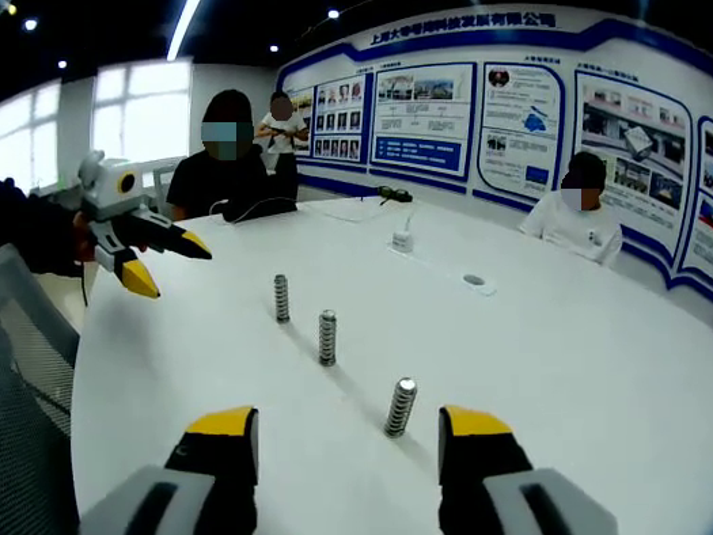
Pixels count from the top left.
From the camera's point of view, which is nearer: pixel column 500, row 359 or pixel column 103, row 281?
Answer:
Pixel column 500, row 359.
Of pixel column 314, row 68 and pixel column 223, row 242, which is a longer way from the camera?
Answer:
Pixel column 314, row 68.
Guess how far pixel column 408, row 167 is from the lens.
Answer:
104.7 inches.
Distance from camera: which is greater, pixel column 321, row 387 or pixel column 315, row 155?
Answer:
Pixel column 315, row 155.
So how far is pixel column 223, row 242 from pixel column 103, row 281?
Answer:
10.8 inches.
What is the Euclidean distance between pixel column 321, row 387 and pixel column 314, row 68?
Answer:
170.8 inches.
